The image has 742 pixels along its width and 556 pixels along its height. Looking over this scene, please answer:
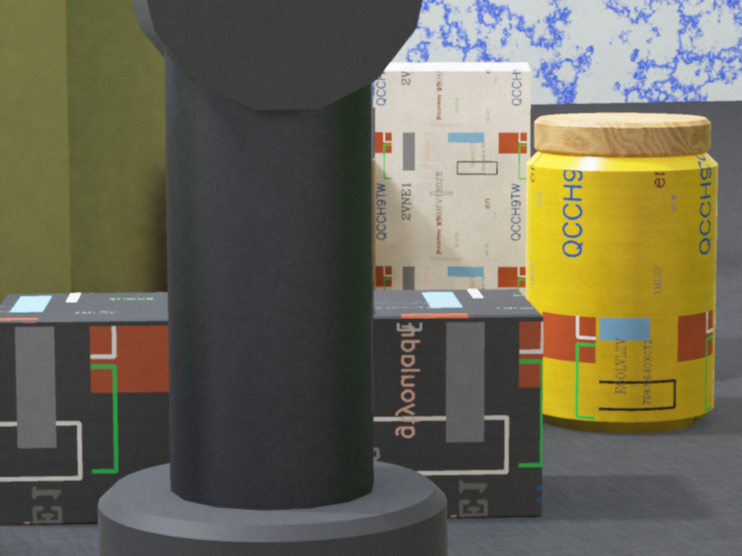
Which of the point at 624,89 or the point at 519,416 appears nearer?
the point at 519,416

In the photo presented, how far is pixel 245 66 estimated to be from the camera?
2.069 feet

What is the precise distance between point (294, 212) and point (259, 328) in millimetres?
36

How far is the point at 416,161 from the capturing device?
1.074m

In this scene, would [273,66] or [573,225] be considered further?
[573,225]

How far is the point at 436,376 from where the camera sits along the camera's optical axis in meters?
0.792

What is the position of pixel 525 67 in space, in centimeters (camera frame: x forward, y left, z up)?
(109.1, -7.6, 10.3)

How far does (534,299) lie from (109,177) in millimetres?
190

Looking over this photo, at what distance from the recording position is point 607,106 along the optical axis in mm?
3627

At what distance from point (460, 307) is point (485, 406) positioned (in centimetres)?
3.9

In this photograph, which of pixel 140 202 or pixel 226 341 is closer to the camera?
pixel 226 341

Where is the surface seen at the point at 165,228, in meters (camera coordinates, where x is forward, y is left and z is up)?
(1.078, 0.099, 0.024)

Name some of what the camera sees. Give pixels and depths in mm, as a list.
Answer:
- jar (624, 269): 937 mm

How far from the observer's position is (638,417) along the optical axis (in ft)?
3.102

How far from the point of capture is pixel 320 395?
0.662 metres

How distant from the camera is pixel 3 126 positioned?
0.873 m

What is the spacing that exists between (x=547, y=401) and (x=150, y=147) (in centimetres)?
22.5

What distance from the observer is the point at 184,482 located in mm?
674
